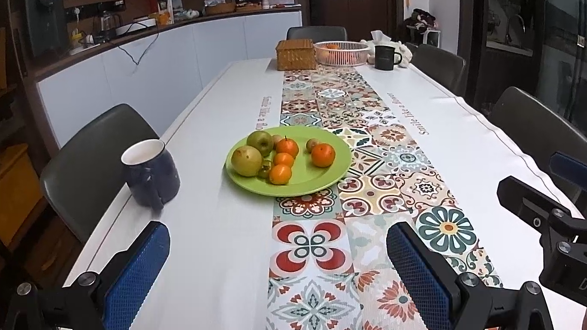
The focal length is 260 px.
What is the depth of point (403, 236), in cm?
9.5
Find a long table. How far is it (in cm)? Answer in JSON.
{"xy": [204, 243], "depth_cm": 33.2}
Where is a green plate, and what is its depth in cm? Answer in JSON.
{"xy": [324, 183], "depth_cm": 39.5}
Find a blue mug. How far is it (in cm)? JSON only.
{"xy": [151, 172], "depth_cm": 36.8}
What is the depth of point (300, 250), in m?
0.314
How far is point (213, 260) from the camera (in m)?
0.308
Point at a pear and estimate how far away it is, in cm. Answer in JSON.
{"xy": [246, 161], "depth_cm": 41.0}
